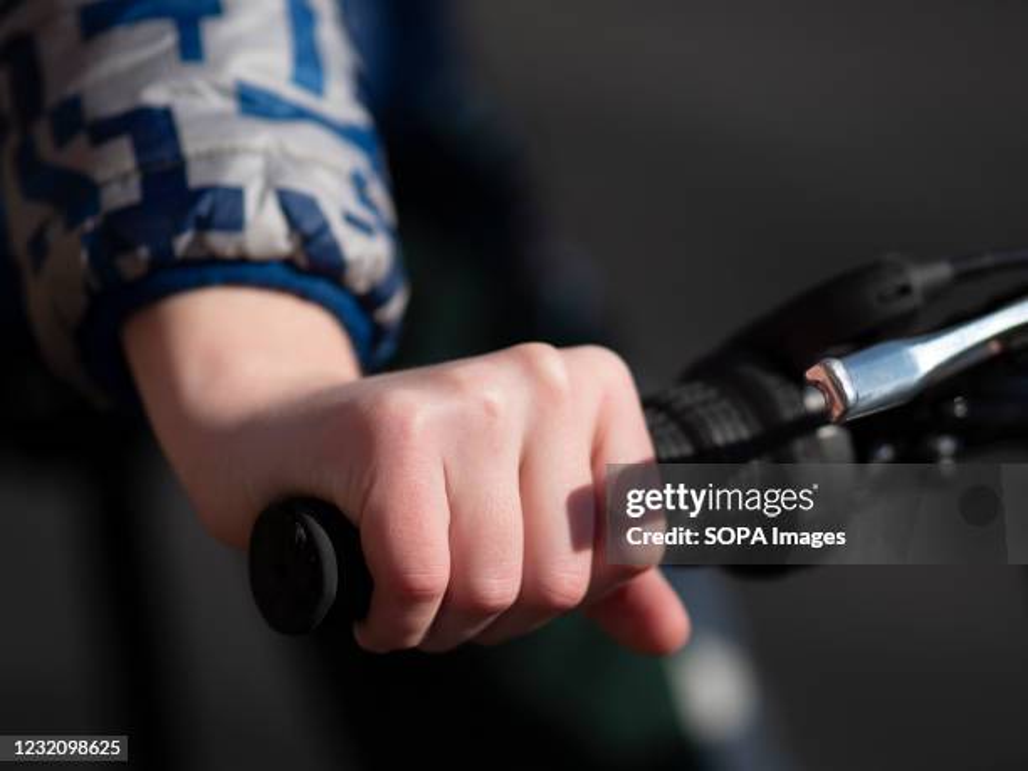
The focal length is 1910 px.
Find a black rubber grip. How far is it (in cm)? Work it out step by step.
Pixel: (336, 560)
Edges: (251, 585), (795, 388)
Size in pixels = √((795 - 251)² + (585 - 388)²) = 579 px
Real size ≈ 12.0 cm
Distance from the camera = focal length · real size / size in pixels = 1910 · 12.0 / 579 = 39.6 cm
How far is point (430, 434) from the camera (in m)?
0.389
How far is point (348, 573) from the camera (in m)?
0.389
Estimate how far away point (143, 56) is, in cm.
47.7
